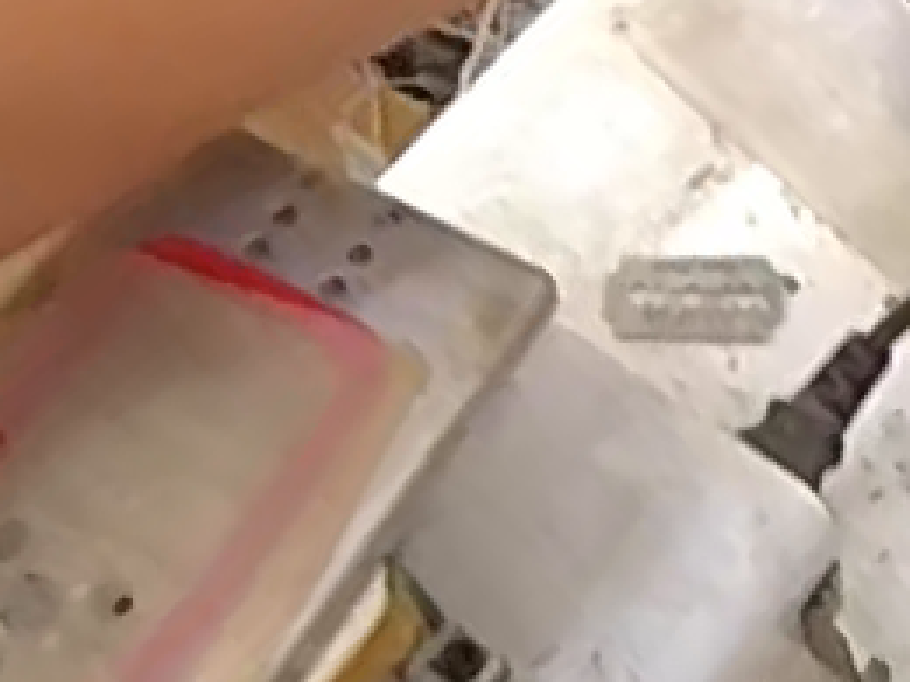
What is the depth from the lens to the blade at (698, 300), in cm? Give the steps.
Edge pixels: (603, 300), (789, 300)
Physical span parallel to the image plane ~ 4.5 cm
Span in the image = 789 - 603 = 186 px
Focal length ~ 1950 px
Depth = focal length * physical span / span in the image = 1950 * 4.5 / 186 = 47.2 cm
